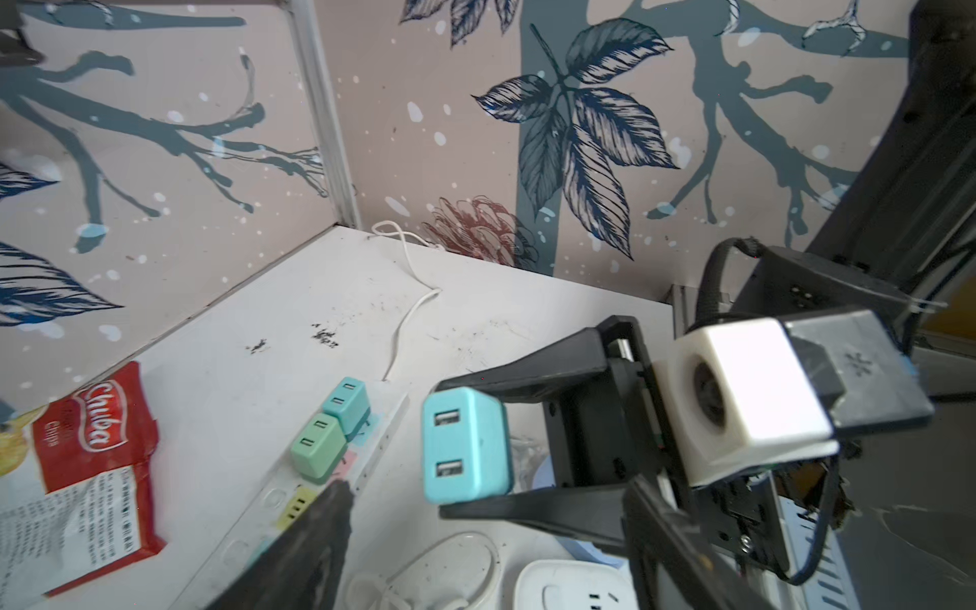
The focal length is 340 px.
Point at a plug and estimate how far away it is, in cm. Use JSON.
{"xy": [467, 445], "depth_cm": 13.4}
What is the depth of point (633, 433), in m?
0.148
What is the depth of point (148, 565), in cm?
29.8
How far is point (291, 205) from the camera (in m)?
0.708
